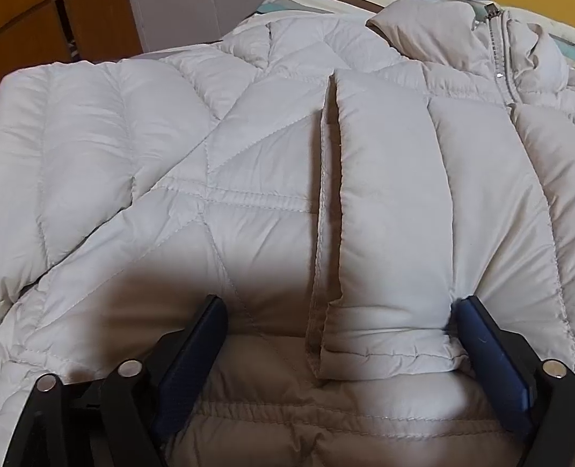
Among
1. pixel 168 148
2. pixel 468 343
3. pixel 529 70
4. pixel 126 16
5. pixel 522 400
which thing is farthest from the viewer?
pixel 126 16

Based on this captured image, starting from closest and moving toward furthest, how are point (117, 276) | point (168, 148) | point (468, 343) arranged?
point (468, 343), point (117, 276), point (168, 148)

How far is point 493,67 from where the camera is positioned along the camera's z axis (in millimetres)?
162

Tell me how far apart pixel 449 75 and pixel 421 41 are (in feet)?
0.13

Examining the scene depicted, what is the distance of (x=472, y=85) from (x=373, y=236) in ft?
0.44

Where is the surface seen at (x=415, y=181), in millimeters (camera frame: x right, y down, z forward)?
(42, -17, 104)

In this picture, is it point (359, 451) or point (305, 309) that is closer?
point (359, 451)

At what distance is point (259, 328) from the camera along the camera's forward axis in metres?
0.11

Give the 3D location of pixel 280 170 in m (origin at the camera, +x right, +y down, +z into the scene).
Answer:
(-0.003, -0.023, 0.122)

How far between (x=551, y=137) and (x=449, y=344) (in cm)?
12.6

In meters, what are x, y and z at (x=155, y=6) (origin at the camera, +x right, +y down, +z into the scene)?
(-0.611, -0.937, 1.095)

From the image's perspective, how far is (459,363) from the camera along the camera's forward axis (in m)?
0.08

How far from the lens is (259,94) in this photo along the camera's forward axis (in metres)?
0.15

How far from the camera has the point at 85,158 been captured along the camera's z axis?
0.12 meters

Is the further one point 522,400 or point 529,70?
point 529,70

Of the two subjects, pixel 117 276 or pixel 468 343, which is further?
pixel 117 276

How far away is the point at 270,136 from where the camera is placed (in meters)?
0.14

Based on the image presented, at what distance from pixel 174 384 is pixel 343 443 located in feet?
0.15

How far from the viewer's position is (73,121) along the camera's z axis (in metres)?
0.13

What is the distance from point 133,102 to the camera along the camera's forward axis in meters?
0.14

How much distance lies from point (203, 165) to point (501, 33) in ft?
0.68

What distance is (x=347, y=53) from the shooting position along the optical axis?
0.619 ft

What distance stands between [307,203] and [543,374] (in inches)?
3.52
